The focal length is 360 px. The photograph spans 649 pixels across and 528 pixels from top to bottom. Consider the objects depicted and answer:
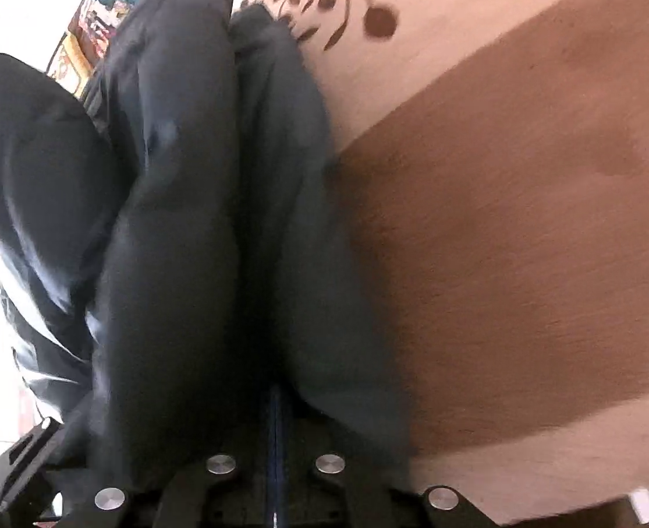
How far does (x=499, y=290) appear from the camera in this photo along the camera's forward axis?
3.24 inches

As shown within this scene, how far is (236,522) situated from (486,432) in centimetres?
6.4

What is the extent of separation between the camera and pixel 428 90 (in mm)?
110

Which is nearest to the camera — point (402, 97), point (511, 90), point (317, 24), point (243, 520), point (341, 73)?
point (243, 520)

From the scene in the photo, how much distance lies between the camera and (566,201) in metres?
0.074

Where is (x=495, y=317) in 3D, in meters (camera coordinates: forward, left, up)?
(0.082, -0.043, -0.012)

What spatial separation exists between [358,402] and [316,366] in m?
0.018

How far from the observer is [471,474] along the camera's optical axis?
0.074 metres

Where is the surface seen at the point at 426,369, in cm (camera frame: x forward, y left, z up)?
(9.0, -2.8, -2.7)

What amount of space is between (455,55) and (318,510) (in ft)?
0.469

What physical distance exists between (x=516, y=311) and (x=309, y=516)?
0.227 feet

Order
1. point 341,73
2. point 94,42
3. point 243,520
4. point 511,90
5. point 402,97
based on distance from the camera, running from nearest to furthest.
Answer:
1. point 243,520
2. point 511,90
3. point 402,97
4. point 341,73
5. point 94,42

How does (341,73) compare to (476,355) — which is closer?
(476,355)

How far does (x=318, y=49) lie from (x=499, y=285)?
0.144 metres

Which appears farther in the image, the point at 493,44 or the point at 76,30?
the point at 76,30

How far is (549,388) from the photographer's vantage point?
6.8 cm

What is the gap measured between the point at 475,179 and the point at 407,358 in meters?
0.053

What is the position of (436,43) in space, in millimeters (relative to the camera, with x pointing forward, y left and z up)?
(111, -44, 82)

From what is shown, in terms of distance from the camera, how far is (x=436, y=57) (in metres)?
0.110

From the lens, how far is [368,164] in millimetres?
121

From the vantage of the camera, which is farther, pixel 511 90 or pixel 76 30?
pixel 76 30

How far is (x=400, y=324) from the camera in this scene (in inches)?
3.93

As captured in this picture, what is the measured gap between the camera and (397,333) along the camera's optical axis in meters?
0.100
